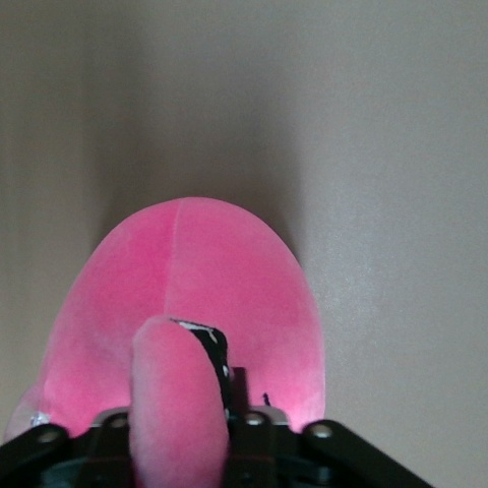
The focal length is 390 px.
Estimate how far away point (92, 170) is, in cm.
28.4
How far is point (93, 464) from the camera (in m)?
0.09
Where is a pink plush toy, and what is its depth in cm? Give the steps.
Position in the image: (191, 259)
Edge pixels: (67, 297), (323, 411)
Span in the image = sqrt((323 - 67)**2 + (411 - 297)**2) = 280 px
Real span ~ 13.5 cm
Depth = focal length * real span / span in the image = 390 * 13.5 / 280 = 18.8 cm
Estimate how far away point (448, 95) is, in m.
0.24
